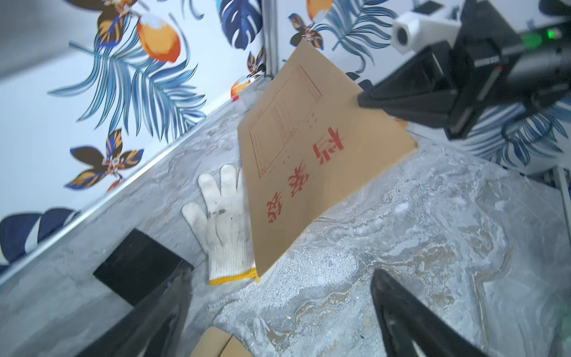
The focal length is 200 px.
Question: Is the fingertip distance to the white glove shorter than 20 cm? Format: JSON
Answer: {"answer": false}

